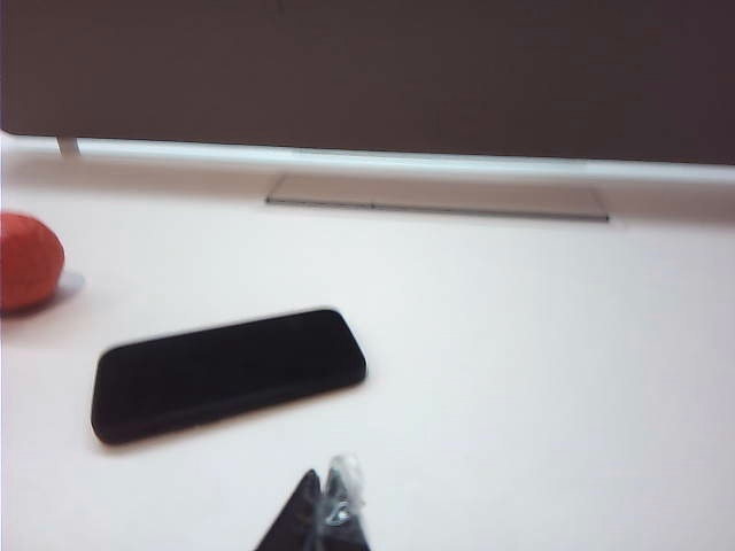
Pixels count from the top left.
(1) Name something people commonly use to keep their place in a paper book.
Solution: A bookmark
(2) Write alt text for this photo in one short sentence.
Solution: A flat black object and a round red object rest on a white surface in front of a large dark panel.
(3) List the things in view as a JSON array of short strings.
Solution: ["round red object", "flat black rounded rectangular object", "large dark panel", "white surface", "gripper tips"]
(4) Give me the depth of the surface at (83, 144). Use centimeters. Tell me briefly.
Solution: Somewhere near 75.8 centimeters.
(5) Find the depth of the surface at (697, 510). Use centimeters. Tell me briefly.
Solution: Depth: 26.0 centimeters.
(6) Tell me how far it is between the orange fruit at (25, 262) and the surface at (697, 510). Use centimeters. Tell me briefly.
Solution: They're about 45.0 centimeters apart.
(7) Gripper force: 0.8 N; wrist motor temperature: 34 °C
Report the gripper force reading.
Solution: 0.8 N
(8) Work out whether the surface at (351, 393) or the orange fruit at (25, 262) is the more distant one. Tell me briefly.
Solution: I think the orange fruit at (25, 262).
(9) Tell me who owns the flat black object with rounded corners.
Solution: Can't tell from the photo.
